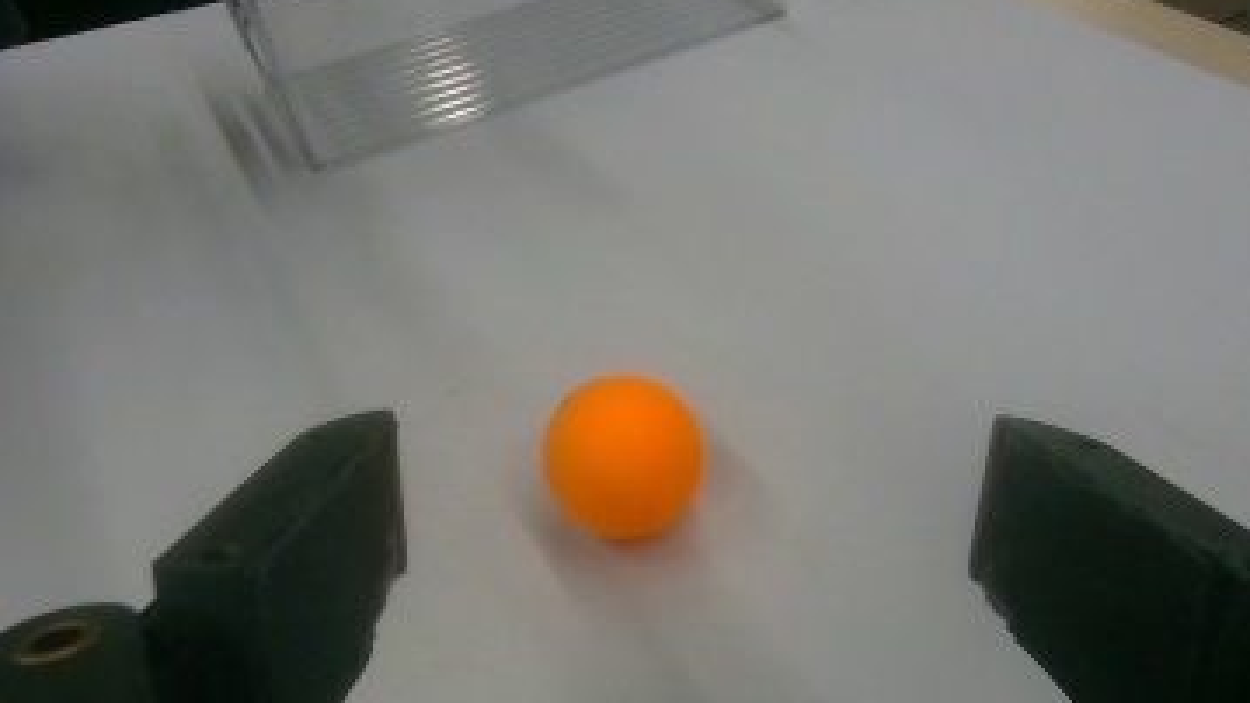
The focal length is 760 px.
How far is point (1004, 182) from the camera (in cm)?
29.4
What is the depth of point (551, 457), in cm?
18.4
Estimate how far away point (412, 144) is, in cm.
32.7
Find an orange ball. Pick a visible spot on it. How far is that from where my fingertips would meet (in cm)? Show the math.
Where the fingertips would meet: at (678, 444), depth ≈ 11.2 cm
Orange ball: at (621, 443), depth ≈ 17.6 cm
Ahead = object depth - fingertip depth = 17.6 - 11.2 = 6.4 cm
Right of the fingertips ≈ -0.8 cm
Down from the fingertips ≈ 0.4 cm
Total distance = √(ahead² + right² + down²) = √(6.4² + (-0.8)² + 0.4²) = 6.5 cm
